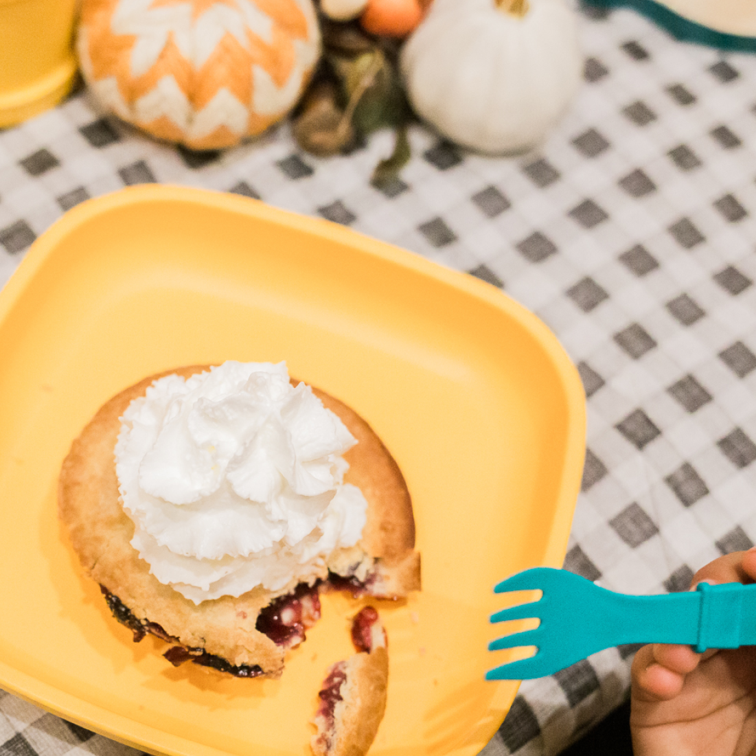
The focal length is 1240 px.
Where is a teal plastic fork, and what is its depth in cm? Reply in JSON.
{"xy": [691, 614], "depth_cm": 38.2}
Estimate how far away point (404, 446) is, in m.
0.480
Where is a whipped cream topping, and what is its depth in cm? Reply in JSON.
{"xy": [235, 480], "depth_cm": 40.5}
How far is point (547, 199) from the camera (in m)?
0.549
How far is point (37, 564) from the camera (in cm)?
43.8
